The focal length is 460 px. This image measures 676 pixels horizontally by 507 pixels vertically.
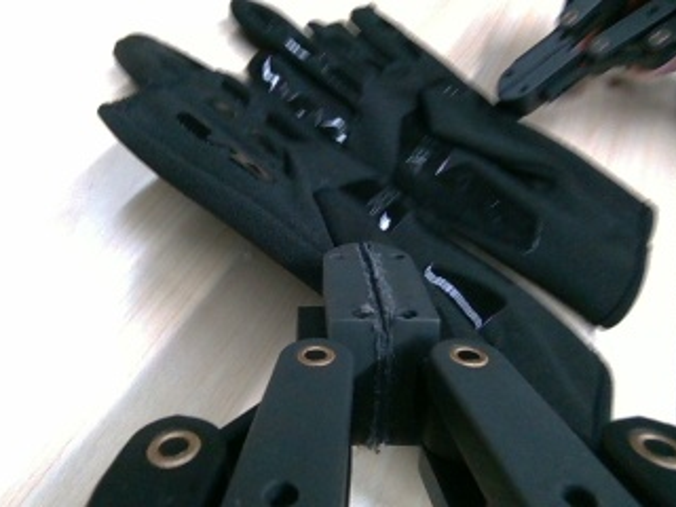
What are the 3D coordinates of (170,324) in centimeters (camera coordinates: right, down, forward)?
(-5.4, 2.3, 14.5)

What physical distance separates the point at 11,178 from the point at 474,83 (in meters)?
0.230

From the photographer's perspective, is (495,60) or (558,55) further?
(495,60)

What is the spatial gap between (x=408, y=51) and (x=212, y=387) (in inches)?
7.63

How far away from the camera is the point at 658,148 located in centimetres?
29.3

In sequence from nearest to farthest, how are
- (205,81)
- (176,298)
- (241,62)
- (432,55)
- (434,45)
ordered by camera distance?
(176,298) → (205,81) → (241,62) → (432,55) → (434,45)

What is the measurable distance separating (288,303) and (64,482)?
0.082 metres

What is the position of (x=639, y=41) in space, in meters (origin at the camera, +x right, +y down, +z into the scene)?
(0.135, -0.095, 0.208)

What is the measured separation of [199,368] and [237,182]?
5.9 centimetres

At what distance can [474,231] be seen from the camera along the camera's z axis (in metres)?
0.189

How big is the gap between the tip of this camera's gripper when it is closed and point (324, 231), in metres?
0.040

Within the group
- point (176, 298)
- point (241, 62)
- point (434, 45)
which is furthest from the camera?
point (434, 45)

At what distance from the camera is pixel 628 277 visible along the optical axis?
19.6 cm

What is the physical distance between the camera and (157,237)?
156mm

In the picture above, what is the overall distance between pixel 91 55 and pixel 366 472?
0.619 feet

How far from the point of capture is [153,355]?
13.9 centimetres

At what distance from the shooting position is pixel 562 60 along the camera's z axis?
21.8 centimetres

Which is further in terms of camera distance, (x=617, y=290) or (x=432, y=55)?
(x=432, y=55)

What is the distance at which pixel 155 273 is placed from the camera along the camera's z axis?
5.93 inches

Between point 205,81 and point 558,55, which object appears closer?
point 205,81

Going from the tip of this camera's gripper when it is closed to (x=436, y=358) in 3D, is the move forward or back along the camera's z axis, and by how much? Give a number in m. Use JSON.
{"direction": "back", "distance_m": 0.041}

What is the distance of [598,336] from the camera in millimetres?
203

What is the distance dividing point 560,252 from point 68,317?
18.2cm

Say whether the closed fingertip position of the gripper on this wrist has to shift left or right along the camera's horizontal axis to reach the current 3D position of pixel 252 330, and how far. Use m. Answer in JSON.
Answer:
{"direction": "left", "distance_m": 0.035}

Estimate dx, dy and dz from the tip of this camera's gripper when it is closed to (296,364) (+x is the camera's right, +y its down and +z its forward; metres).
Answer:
(-0.012, 0.009, -0.044)

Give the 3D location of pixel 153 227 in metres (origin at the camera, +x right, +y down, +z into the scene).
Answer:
(-0.064, -0.009, 0.157)

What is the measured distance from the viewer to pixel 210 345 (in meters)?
0.146
